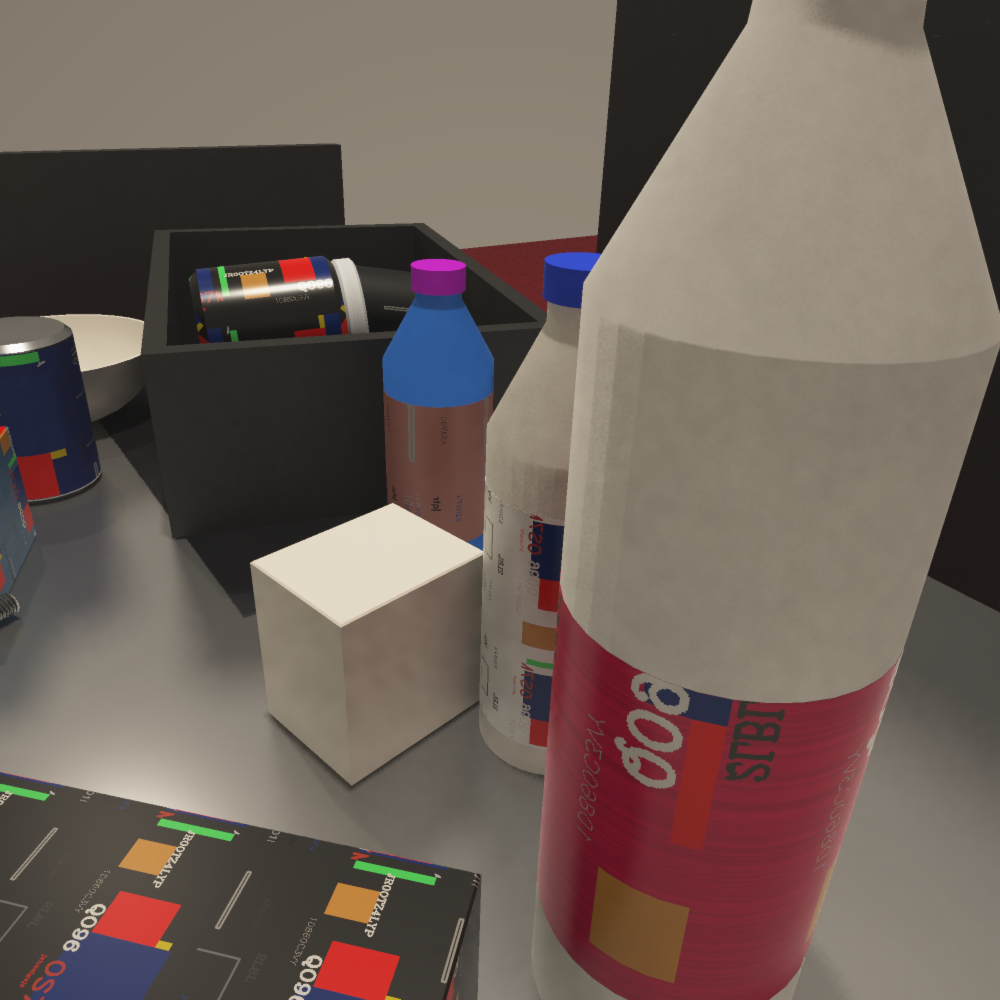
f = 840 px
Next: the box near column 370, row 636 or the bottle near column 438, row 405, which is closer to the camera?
the box
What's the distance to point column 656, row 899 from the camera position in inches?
around 8.6 inches
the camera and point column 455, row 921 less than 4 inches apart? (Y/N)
N
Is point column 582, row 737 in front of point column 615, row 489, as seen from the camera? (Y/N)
N
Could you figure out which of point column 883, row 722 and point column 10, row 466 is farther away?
point column 10, row 466
